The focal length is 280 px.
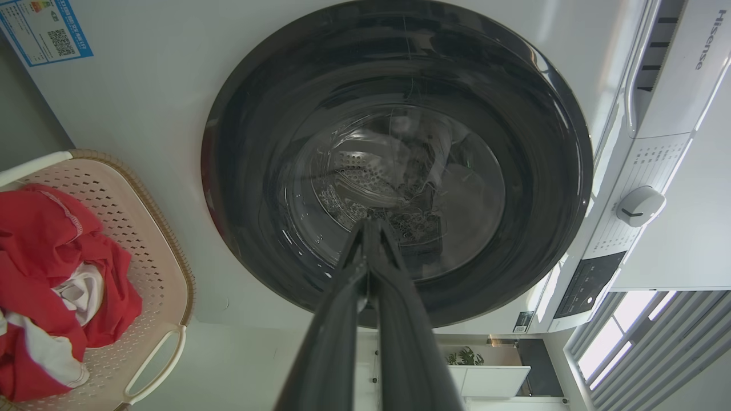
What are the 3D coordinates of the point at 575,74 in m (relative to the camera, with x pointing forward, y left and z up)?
(0.270, -0.210, 0.145)

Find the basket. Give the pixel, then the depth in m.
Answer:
[155, 245], 0.409 m

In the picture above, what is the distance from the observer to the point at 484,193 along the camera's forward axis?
366 mm

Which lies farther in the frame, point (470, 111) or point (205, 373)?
point (205, 373)

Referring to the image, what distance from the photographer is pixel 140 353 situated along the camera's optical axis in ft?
1.29

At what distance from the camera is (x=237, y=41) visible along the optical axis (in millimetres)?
284

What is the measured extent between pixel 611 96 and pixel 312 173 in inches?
14.02

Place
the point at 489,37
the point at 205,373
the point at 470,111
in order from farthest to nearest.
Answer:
the point at 205,373 → the point at 470,111 → the point at 489,37

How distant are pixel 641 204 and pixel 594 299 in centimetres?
22.5

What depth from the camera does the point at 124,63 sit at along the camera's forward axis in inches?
12.16

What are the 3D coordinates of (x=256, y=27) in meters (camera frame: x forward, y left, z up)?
(0.275, 0.110, 0.193)

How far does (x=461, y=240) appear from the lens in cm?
42.0

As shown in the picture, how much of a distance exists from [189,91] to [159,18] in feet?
0.24

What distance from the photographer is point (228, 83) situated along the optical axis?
291 millimetres

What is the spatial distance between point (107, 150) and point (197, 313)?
372mm

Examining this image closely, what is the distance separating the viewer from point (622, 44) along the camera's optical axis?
25.1 cm

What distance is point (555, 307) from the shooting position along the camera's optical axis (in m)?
0.49

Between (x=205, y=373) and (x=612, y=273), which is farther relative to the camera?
(x=205, y=373)
